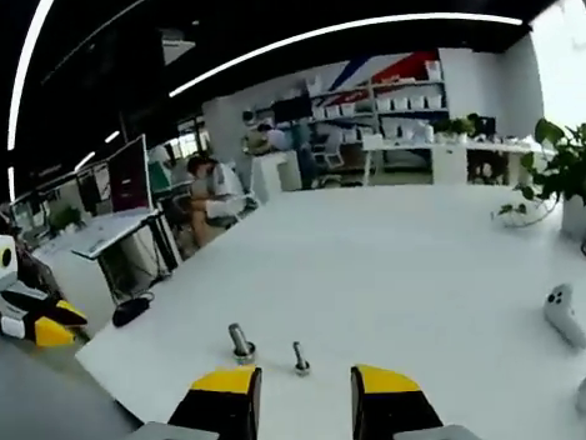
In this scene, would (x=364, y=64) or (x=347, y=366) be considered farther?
(x=364, y=64)

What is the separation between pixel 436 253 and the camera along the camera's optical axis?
21.39 inches

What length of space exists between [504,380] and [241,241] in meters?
0.777

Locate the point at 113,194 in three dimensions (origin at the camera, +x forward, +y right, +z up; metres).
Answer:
(0.887, -0.720, 0.126)

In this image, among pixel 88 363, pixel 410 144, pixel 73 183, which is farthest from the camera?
pixel 73 183

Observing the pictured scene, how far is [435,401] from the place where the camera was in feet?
0.739

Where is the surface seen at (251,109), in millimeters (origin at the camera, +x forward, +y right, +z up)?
(5577, -915, 2517)

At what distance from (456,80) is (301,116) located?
339.7 centimetres

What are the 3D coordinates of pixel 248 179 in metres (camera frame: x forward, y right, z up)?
(2.692, -0.460, 0.424)

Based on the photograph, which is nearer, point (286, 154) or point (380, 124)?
point (286, 154)

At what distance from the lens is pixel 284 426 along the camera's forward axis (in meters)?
0.241

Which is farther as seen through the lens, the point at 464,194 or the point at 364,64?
the point at 364,64

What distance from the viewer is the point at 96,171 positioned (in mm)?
4104

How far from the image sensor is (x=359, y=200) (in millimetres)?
1018

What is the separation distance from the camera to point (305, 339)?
1.258ft

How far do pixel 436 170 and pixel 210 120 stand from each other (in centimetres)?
473.1

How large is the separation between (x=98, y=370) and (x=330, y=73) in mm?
6534

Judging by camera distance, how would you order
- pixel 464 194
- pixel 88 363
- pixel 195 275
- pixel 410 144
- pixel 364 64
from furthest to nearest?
pixel 364 64
pixel 410 144
pixel 464 194
pixel 195 275
pixel 88 363

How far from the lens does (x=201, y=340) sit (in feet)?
1.371

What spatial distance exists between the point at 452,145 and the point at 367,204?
2.376m

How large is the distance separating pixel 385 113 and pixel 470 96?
1.946m

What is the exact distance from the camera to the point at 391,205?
90.1 cm

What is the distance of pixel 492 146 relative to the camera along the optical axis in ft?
8.136
